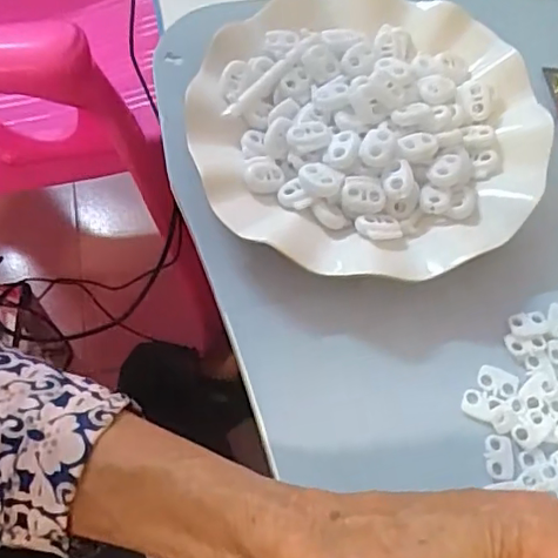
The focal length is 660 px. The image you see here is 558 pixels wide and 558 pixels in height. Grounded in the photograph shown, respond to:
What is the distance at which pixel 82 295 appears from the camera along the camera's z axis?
988 millimetres

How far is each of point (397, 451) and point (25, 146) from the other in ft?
1.842

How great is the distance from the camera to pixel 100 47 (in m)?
0.845

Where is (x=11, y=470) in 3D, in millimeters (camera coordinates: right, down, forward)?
(-103, 74, 265)

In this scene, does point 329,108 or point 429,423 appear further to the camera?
point 329,108

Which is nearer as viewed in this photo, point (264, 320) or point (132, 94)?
point (264, 320)

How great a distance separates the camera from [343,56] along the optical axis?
349 mm

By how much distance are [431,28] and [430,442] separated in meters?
0.227

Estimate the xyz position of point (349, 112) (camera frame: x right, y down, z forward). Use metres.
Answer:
(0.036, -0.086, 0.333)

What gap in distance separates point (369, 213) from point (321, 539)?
156 mm

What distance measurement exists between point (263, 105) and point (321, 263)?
0.099m

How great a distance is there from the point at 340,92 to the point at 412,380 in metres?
0.151

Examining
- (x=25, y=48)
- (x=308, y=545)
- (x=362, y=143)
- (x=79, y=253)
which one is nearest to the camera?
(x=308, y=545)

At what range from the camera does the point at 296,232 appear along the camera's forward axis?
306 millimetres

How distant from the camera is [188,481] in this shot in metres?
0.242

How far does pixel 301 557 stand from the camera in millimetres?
214

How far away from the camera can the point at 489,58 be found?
1.162 ft

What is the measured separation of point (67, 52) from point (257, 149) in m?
0.276

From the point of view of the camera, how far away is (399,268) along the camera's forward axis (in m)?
0.301

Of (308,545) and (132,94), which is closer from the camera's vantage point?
(308,545)

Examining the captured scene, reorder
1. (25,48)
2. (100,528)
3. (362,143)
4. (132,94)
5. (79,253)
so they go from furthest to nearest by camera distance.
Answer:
(79,253) → (132,94) → (25,48) → (362,143) → (100,528)

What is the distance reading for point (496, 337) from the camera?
0.306 meters

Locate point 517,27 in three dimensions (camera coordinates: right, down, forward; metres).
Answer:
(0.147, -0.155, 0.393)
